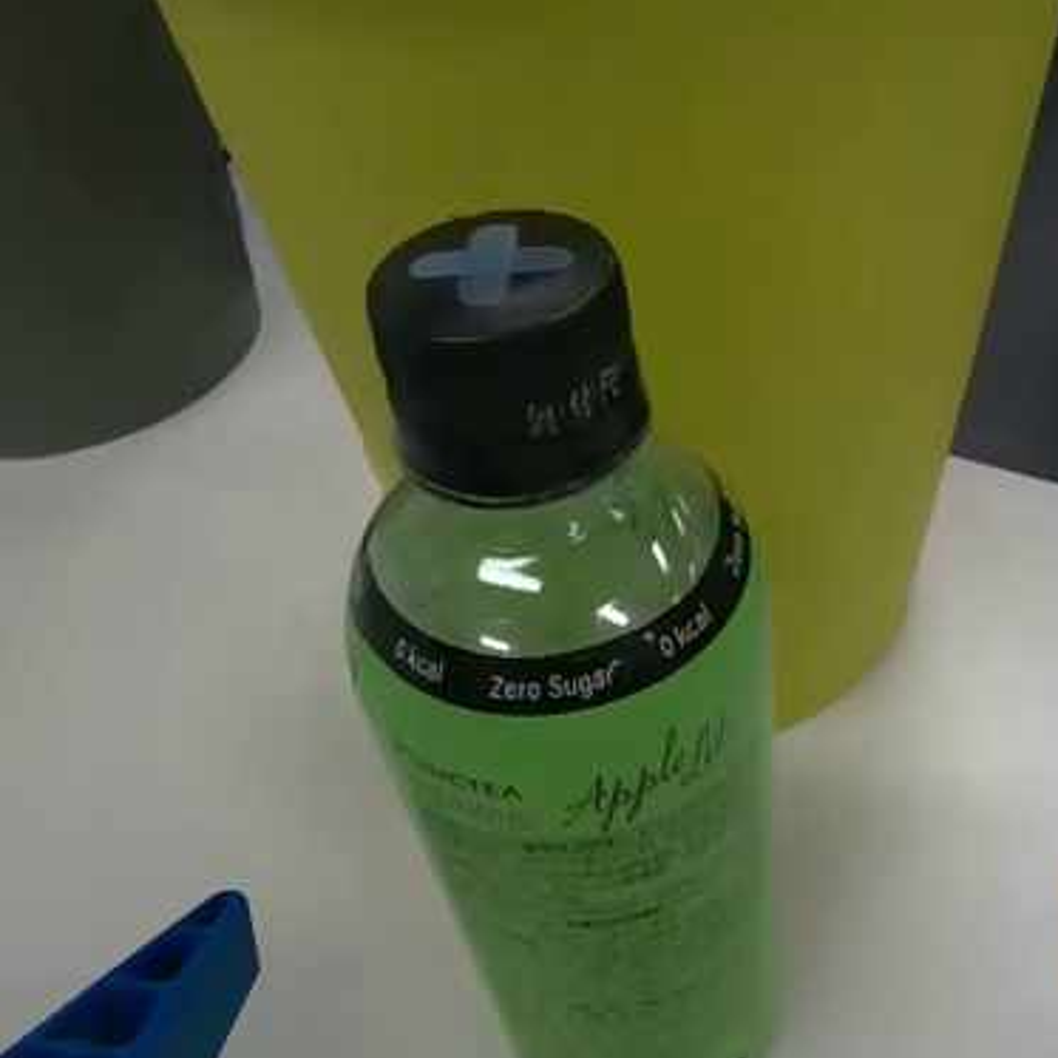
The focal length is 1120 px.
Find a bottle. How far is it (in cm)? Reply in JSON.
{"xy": [568, 667], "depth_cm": 13.8}
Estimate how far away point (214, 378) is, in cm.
47.5
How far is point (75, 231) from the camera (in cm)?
39.4
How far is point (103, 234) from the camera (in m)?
0.403
